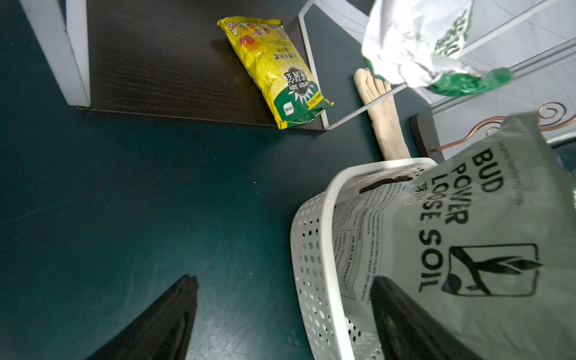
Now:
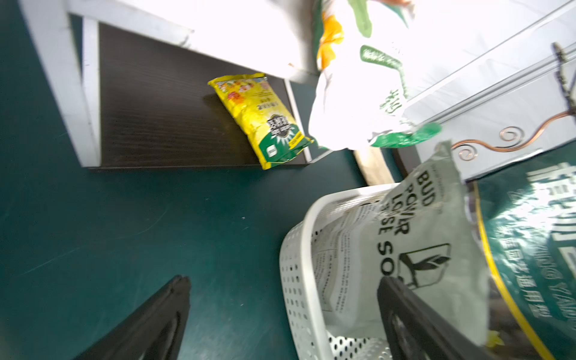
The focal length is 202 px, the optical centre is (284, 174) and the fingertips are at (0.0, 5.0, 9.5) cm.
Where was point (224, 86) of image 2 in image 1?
[235, 28]
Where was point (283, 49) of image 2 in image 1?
out of view
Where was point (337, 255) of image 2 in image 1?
[362, 237]
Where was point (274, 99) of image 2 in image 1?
[292, 49]
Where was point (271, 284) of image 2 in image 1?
[281, 256]
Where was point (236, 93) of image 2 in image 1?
[249, 37]
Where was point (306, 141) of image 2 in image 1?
[325, 103]
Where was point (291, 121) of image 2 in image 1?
[310, 78]
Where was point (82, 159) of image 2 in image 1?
[68, 96]
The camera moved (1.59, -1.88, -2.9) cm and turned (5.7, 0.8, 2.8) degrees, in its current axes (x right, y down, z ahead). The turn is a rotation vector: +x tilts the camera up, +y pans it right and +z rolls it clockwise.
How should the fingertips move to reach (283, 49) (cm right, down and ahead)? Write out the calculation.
Match in image 1: out of view, so can't triangulate
Depth by eye ≈ 13.4 cm
Right of the camera ≈ -0.1 cm
Down from the camera ≈ -7.8 cm
From the fingertips = (right, down, depth) − fingertips = (-0.1, -7.8, 13.4) − (0.0, 5.0, 9.5) = (-0.1, -12.8, 3.9) cm
Is that point where the fingertips would close? no
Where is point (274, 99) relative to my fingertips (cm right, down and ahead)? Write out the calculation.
Match in image 1: (292, 49)
Lens distortion: small, but non-square pixels can throw off triangulation
Depth by eye ≈ 30.9 cm
Right of the camera ≈ -1.7 cm
Down from the camera ≈ -10.9 cm
From the fingertips = (right, down, depth) − fingertips = (-1.7, -10.9, 30.9) − (0.0, 5.0, 9.5) = (-1.7, -15.9, 21.4) cm
Is that point where the fingertips would close? no
